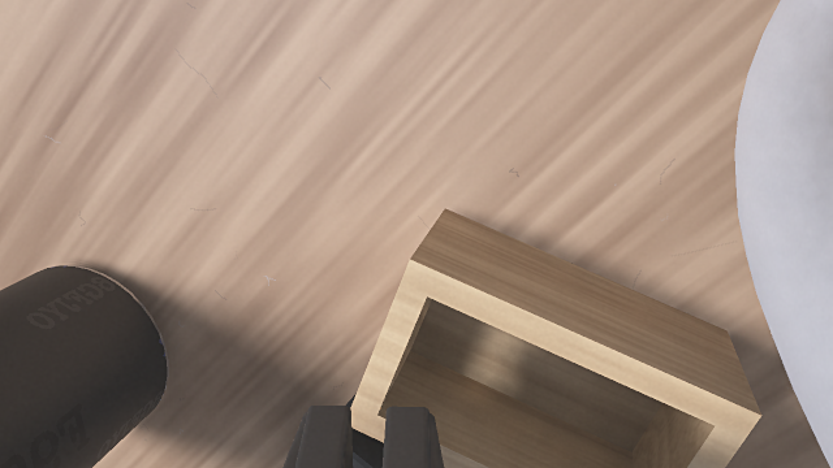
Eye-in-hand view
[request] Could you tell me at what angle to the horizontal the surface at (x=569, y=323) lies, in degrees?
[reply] 89°
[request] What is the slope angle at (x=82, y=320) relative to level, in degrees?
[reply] 90°
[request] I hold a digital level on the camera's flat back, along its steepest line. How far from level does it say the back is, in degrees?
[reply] 23°
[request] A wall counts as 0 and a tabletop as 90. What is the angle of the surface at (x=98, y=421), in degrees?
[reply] 0°
